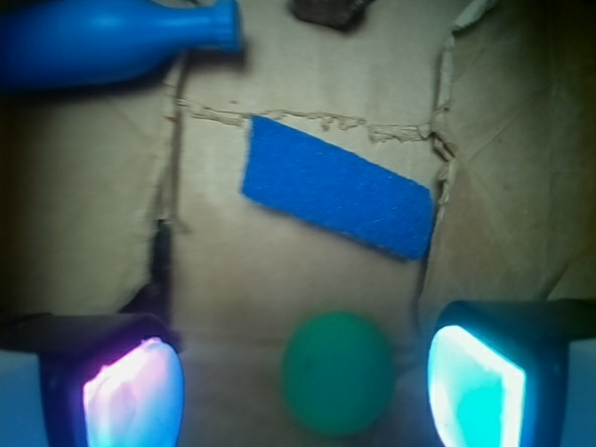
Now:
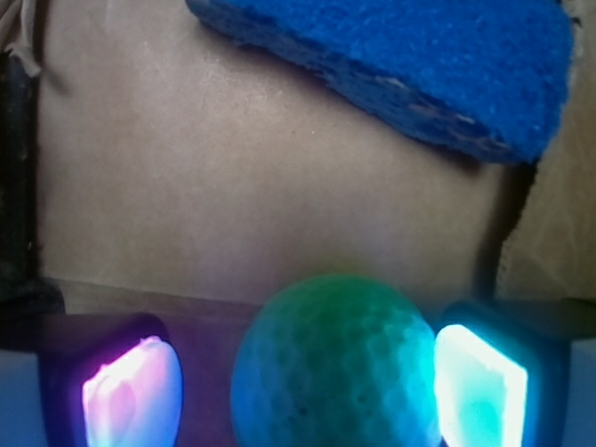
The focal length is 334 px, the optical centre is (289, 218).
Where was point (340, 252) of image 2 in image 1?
[333, 307]
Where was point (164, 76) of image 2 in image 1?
[237, 223]
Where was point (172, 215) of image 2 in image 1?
[243, 292]
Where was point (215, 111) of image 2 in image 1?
[263, 239]
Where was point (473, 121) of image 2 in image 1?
[383, 246]
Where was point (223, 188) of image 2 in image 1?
[269, 277]
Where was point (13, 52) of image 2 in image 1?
[162, 218]
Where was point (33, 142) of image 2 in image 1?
[170, 258]
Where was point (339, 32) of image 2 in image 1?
[318, 216]
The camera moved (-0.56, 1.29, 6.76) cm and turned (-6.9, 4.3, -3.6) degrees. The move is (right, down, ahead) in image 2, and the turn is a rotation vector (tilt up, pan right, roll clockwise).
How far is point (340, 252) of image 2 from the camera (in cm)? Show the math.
Same point in image 1: (333, 307)
Lens distortion: small
Corrected for the turn = (333, 307) rotated by (6.9, -4.3, 3.6) degrees = (303, 266)
Shift in x = 303 - 340 = -37 px
Pixels from centre = 303 - 289 = 14 px
Depth = (focal length * move right - pixels from centre * move ahead) / shift = (334 * (-0.56) - 14 * 6.76) / (-37) = (-187.04 - 94.64) / (-37) = -281.68 / (-37) = 7.6 cm
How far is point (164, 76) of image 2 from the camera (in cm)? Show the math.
Same point in image 1: (237, 223)
Lens distortion: small
Corrected for the turn = (237, 223) rotated by (6.9, -4.3, 3.6) degrees = (212, 178)
Shift in y = 178 - 76 = 102 px
Pixels from centre = 178 - 218 = -40 px
Depth = (focal length * move down - pixels from centre * move ahead) / shift = (334 * 1.29 - (-40) * 6.76) / 102 = (430.86 - (-270.4)) / 102 = 701.26 / 102 = 6.9 cm
